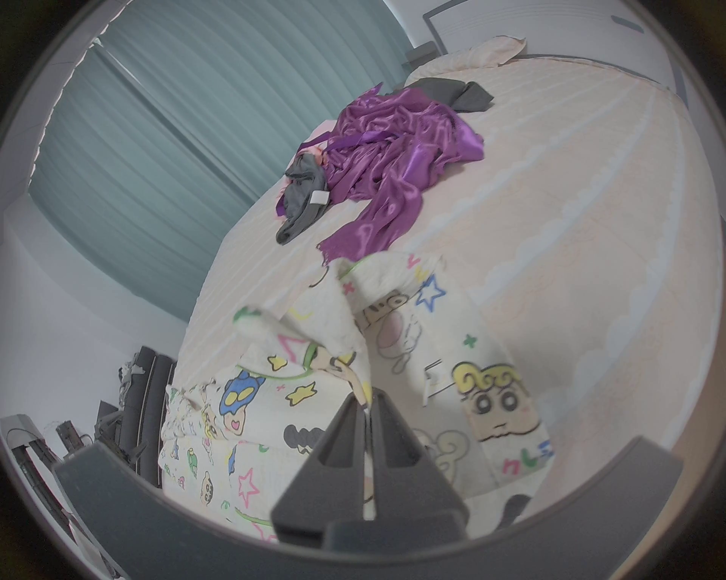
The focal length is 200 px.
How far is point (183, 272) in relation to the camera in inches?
56.43

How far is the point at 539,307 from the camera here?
0.288ft

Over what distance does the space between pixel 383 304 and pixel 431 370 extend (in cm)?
5.8

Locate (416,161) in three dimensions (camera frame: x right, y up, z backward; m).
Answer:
(0.055, 0.131, -0.174)

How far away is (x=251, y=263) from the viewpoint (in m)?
0.410

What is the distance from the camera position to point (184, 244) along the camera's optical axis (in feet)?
4.271

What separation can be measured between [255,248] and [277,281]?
24.4 cm

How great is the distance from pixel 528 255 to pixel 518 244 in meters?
0.012

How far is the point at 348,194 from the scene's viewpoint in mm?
287

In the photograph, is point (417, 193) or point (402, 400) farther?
point (417, 193)

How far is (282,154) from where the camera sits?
46.48 inches

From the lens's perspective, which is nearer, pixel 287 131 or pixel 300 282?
pixel 300 282

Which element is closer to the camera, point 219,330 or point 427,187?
point 427,187

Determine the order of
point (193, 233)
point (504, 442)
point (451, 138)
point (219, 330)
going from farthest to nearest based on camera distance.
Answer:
point (193, 233)
point (219, 330)
point (451, 138)
point (504, 442)

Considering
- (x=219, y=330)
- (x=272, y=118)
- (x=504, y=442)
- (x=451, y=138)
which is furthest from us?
(x=272, y=118)

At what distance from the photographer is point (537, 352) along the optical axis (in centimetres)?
7.8

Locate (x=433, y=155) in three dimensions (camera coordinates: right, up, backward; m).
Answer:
(0.072, 0.137, -0.168)

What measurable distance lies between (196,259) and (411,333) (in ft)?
6.670

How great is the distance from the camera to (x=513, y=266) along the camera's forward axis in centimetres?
10.8

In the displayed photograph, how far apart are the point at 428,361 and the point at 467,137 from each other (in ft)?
0.759

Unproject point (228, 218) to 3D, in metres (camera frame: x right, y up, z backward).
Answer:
(-1.086, 0.579, -1.343)

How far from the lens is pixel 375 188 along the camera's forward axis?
0.776 ft

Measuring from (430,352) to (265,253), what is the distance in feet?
1.252
